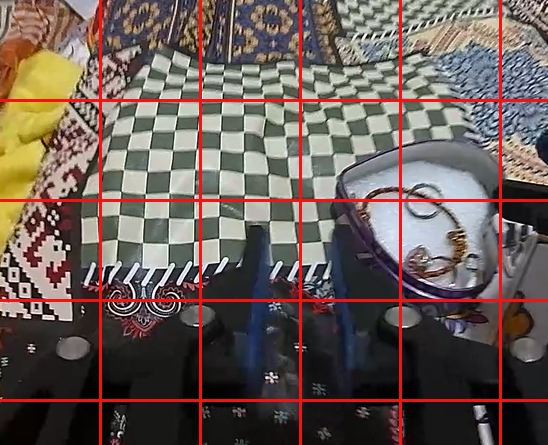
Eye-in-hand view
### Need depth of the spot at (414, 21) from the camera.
375 millimetres.

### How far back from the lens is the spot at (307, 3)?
387 millimetres.

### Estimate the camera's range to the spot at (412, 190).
228 millimetres.

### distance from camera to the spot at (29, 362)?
204 millimetres.

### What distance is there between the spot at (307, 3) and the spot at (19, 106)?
324 millimetres.

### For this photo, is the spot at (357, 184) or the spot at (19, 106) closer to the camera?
The spot at (357, 184).

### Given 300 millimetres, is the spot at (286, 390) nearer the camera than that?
Yes.

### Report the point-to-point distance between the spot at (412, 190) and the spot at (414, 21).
250 millimetres.

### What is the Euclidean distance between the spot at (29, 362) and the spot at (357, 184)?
224 millimetres.

